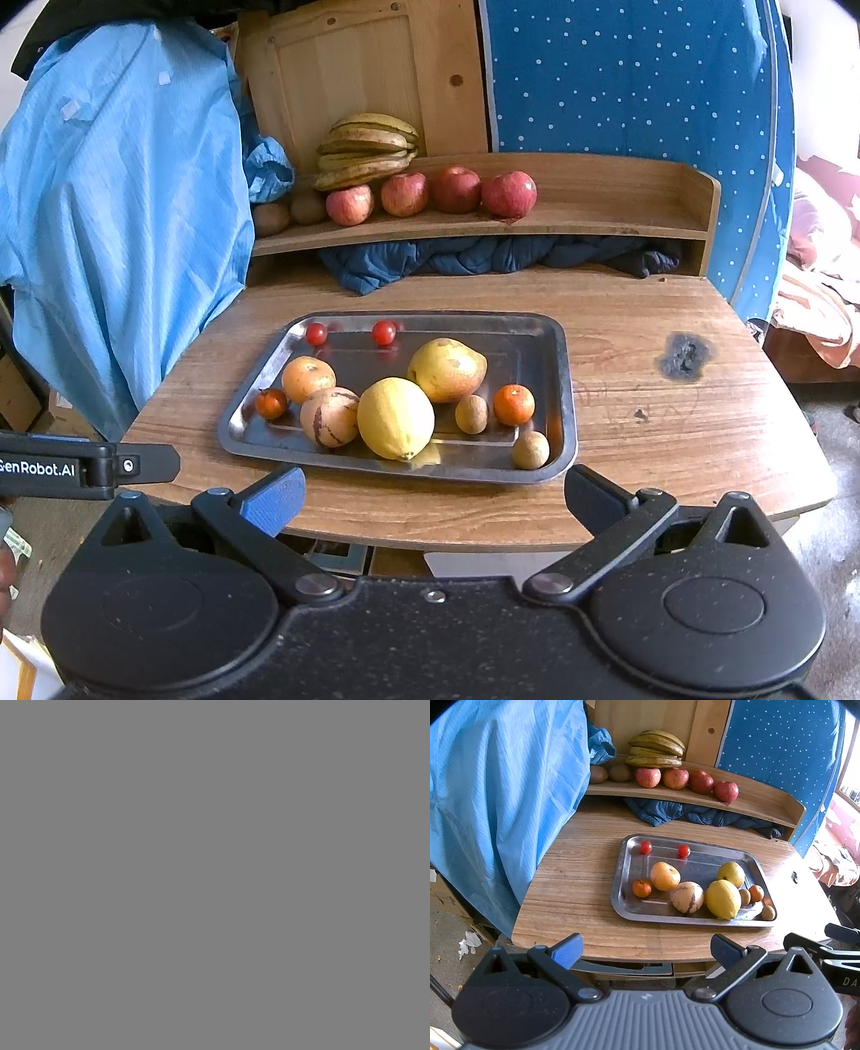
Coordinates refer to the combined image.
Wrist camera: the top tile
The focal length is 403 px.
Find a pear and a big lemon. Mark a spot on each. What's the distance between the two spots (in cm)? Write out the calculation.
Pear: at (447, 370), depth ≈ 30.8 cm
Big lemon: at (395, 418), depth ≈ 27.4 cm
Difference across the image ≈ 4.9 cm
Depth difference = 30.8 - 27.4 = 3.4 cm
Total distance = sqrt(difference across the image^2 + depth difference^2) = sqrt(4.9^2 + 3.4^2) = 6.0 cm
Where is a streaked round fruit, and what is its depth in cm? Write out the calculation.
Position in the image: (328, 416)
Edge pixels: (328, 387), (328, 448)
Apparent span = 448 - 387 = 61 px
Real span ≈ 4.7 cm
Distance from the camera = focal length * real span / apparent span = 403 * 4.7 / 61 = 31.1 cm
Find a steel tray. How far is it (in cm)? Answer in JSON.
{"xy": [562, 377], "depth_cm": 32.9}
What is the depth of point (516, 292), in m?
0.47
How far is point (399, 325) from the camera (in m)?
0.43
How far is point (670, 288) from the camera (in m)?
0.44
